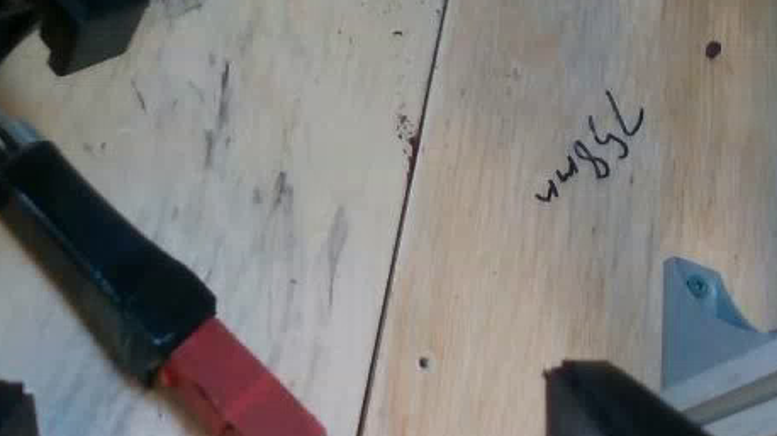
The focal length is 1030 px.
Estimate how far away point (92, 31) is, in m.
0.223
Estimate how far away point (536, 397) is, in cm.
33.6
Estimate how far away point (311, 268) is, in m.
0.333
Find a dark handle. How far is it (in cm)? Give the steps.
Pixel: (141, 302)
Edge pixels: (3, 165), (181, 343)
Span in pixels = √((181 - 3)² + (343 - 165)²) = 252 px
Actual span ≈ 7.1 cm
Depth = focal length × actual span / span in pixels = 1030 × 7.1 / 252 = 29.0 cm
